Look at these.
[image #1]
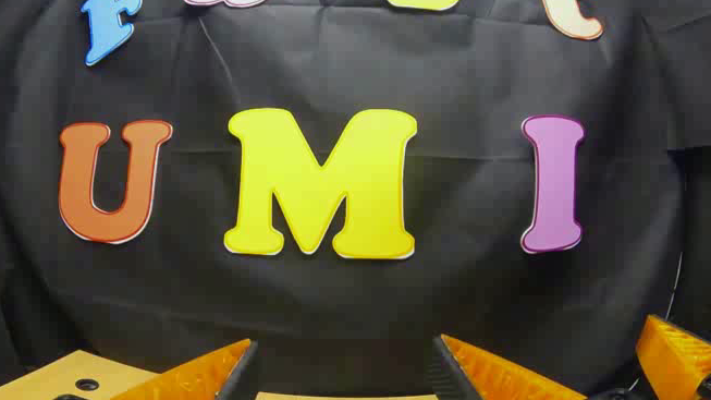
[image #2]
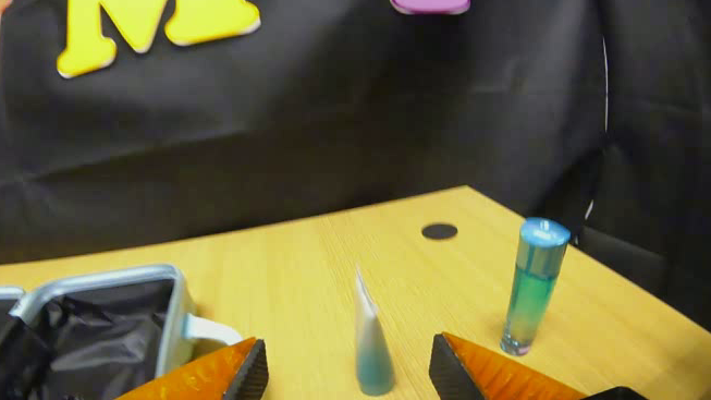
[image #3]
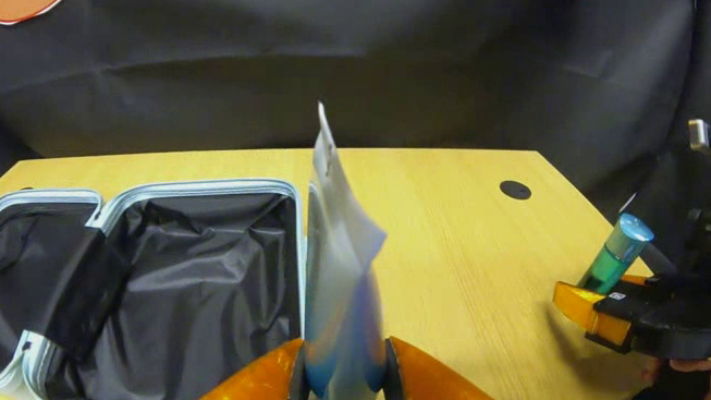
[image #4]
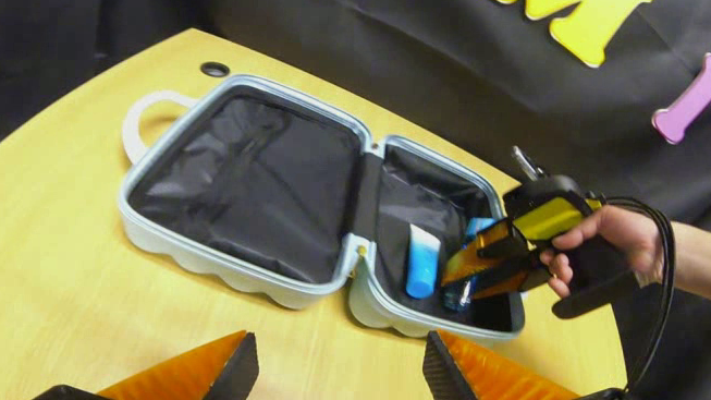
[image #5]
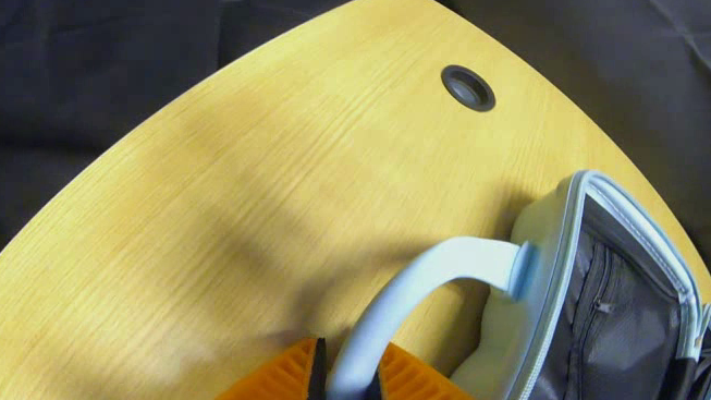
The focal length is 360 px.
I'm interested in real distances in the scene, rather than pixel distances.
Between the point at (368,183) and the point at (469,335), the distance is 4.5 inches.
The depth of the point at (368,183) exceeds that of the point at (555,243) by 1.8 inches.
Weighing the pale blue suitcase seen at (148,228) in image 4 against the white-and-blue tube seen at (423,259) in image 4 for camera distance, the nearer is the pale blue suitcase.
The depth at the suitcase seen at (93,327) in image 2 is 11.9 inches.
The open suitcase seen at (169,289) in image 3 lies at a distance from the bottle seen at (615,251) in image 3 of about 17.2 inches.
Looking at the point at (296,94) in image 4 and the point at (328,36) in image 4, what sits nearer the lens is the point at (296,94) in image 4.
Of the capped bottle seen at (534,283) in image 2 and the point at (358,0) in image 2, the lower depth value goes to the capped bottle seen at (534,283) in image 2.
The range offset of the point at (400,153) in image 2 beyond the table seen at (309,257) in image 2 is 5.4 inches.
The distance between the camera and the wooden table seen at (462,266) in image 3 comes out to 15.3 inches.
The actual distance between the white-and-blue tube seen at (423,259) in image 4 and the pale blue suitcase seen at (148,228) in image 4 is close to 12.5 inches.
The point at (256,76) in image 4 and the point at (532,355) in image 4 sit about 24.9 inches from each other.
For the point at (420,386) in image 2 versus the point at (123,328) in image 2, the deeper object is the point at (123,328) in image 2.
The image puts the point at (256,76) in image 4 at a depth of 17.5 inches.
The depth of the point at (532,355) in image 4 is 17.7 inches.
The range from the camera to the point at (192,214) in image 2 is 21.5 inches.
